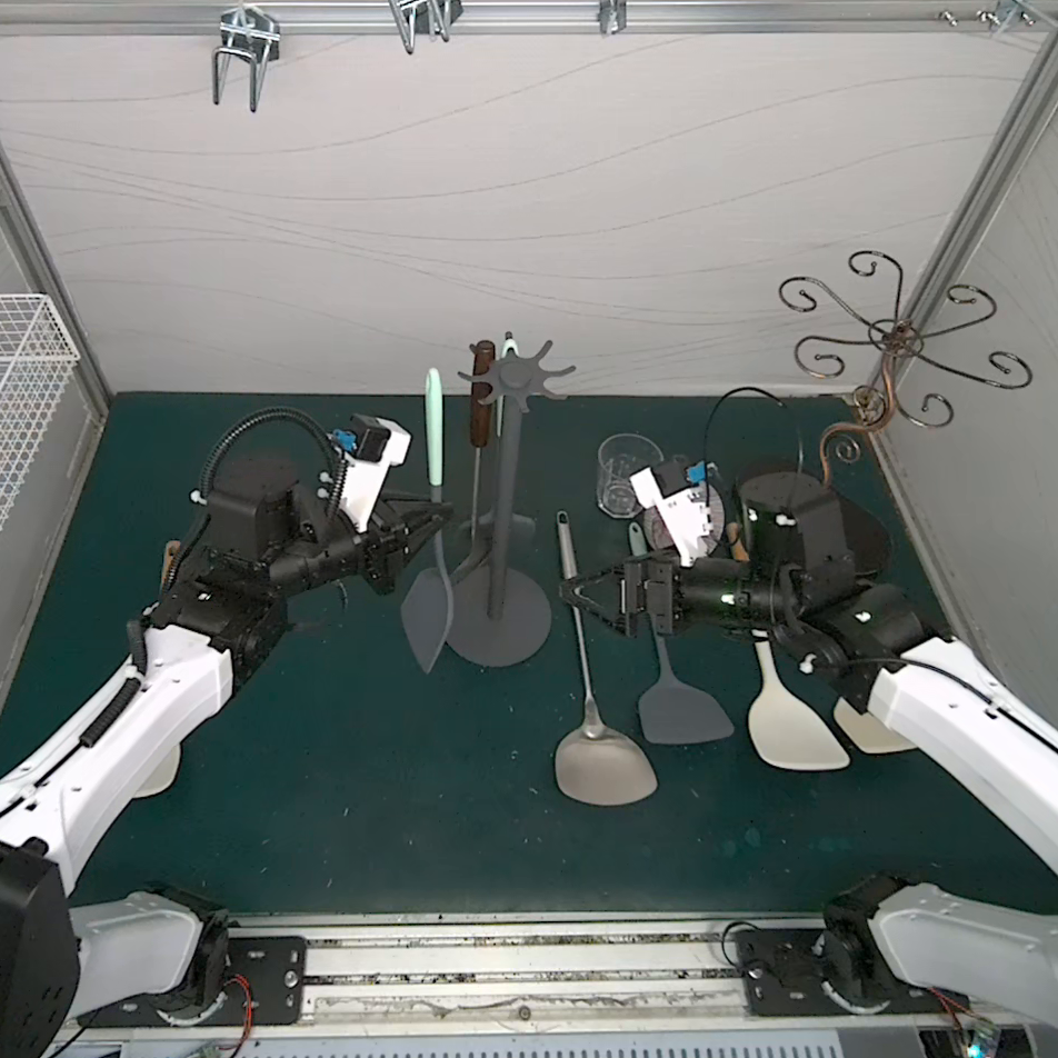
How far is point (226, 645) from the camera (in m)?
0.570
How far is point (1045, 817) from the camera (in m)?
0.460
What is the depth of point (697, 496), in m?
0.690
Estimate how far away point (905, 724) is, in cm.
53.4
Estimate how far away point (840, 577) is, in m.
0.600
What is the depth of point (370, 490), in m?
0.672
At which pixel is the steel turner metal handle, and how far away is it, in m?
(590, 755), 0.885 m
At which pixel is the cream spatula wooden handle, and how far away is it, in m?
(787, 731), 0.883 m
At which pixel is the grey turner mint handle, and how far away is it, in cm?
(672, 712), 89.9 cm
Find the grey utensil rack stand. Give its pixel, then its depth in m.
(480, 602), 0.994 m
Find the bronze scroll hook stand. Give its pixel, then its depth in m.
(905, 341), 0.853 m
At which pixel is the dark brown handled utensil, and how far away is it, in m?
(481, 350), 0.708 m
